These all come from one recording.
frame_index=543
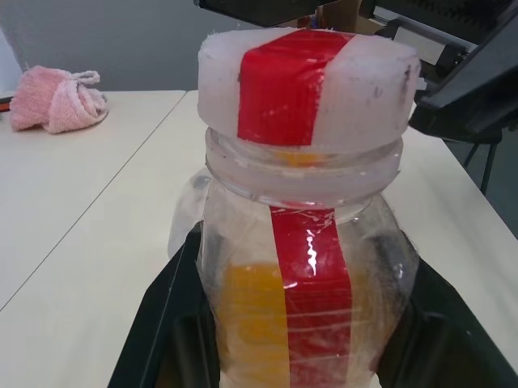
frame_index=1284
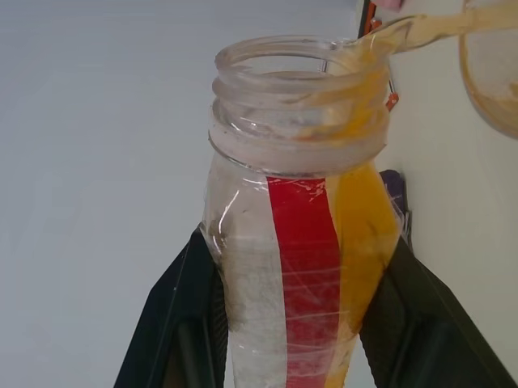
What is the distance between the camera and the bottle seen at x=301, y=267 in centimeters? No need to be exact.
6 centimetres

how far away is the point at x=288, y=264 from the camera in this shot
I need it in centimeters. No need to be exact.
6 centimetres

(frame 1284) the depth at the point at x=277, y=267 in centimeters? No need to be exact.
7 centimetres

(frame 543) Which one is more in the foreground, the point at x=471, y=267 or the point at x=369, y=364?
the point at x=369, y=364

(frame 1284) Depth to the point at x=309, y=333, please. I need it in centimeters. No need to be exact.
7 centimetres

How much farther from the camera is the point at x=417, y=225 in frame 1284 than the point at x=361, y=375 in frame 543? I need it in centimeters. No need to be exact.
37 centimetres

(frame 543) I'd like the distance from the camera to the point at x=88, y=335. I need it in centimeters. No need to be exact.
21 centimetres

